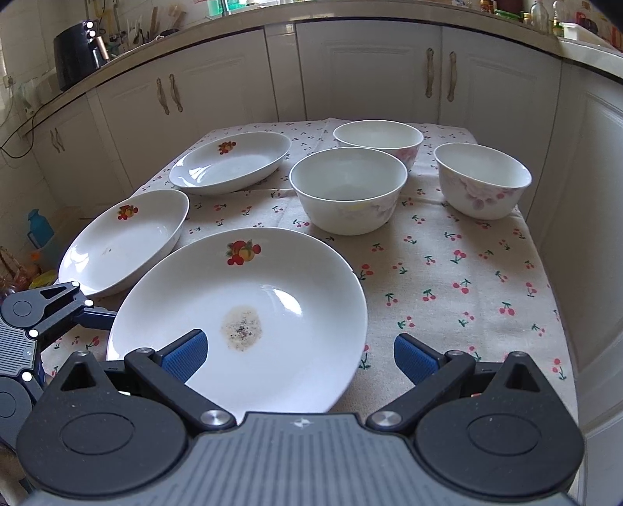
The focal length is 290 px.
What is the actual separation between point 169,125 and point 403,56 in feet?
2.595

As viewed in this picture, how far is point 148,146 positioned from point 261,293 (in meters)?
1.033

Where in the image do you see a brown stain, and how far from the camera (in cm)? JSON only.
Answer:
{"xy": [253, 311], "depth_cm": 21.0}

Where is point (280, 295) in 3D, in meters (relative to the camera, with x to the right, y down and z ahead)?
(-0.016, 0.021, 0.217)

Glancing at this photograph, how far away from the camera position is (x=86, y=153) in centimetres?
101.1

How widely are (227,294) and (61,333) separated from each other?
0.143 metres

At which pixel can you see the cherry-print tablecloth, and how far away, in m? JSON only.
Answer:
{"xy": [447, 272], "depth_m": 0.217}

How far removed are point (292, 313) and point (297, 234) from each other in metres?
0.062

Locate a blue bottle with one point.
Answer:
(39,230)

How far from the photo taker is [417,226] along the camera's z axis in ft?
0.865

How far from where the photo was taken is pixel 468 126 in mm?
639

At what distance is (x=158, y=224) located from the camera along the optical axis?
12.94 inches

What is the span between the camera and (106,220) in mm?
325

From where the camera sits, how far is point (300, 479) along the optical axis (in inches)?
1.46

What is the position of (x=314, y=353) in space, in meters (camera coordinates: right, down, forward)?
(0.008, 0.054, 0.177)

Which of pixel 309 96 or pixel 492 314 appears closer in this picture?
pixel 492 314

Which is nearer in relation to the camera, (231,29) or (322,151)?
(322,151)

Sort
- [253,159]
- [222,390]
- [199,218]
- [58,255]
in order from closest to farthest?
[222,390] → [199,218] → [253,159] → [58,255]

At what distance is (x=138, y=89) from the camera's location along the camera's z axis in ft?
2.503

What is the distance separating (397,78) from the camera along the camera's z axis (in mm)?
613
